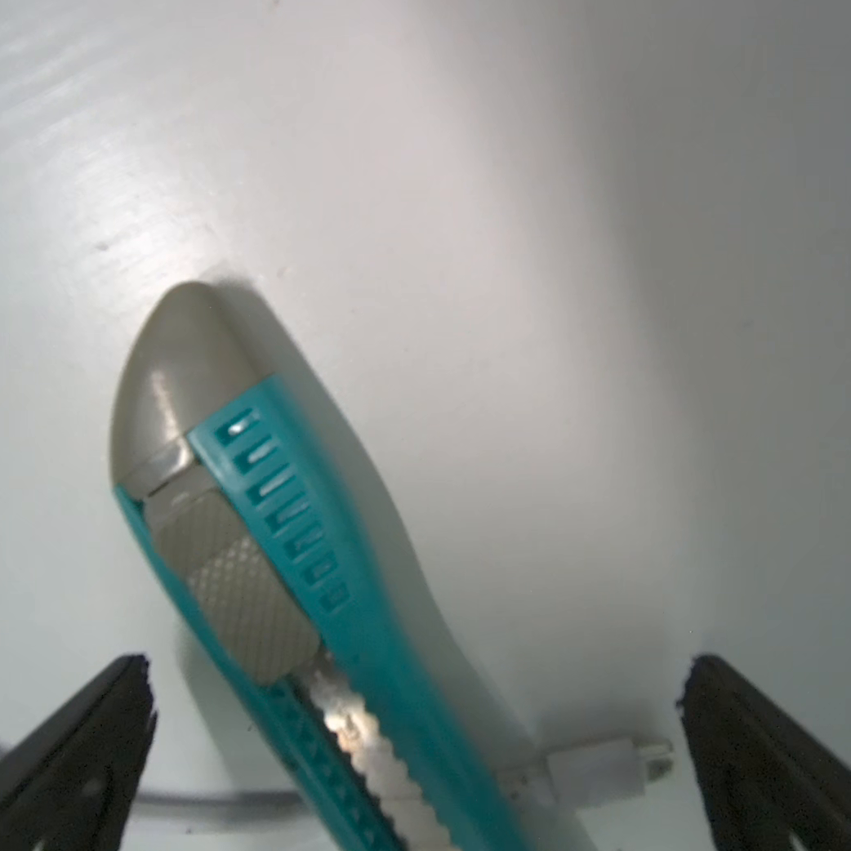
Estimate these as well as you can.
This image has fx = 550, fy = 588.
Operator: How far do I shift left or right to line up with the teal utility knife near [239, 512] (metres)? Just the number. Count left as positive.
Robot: 0.030
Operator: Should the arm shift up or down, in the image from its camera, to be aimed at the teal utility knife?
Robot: up
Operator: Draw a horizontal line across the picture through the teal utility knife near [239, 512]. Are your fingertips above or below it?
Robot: below
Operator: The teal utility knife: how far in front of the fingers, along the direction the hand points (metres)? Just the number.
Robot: 0.009
